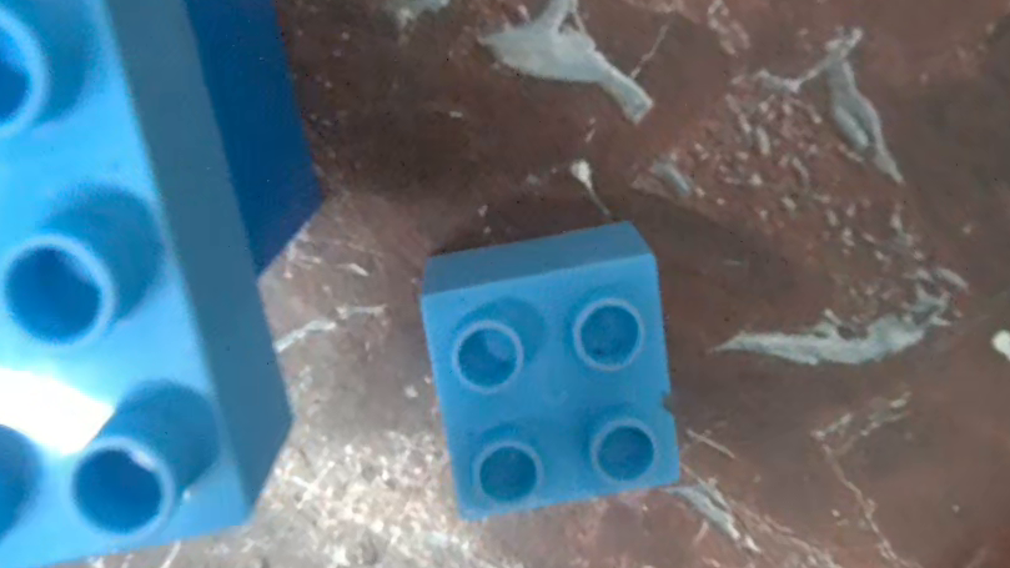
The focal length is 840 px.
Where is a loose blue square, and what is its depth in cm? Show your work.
Pixel: (554, 370)
Edges: (436, 391), (666, 349)
Apparent size = √((666 − 436)² + (391 − 349)²) = 234 px
Real size ≈ 3.2 cm
Distance from the camera = focal length × real size ÷ apparent size = 840 × 3.2 ÷ 234 = 11.5 cm
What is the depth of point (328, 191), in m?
0.13
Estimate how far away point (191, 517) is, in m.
0.07
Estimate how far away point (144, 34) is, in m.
0.07
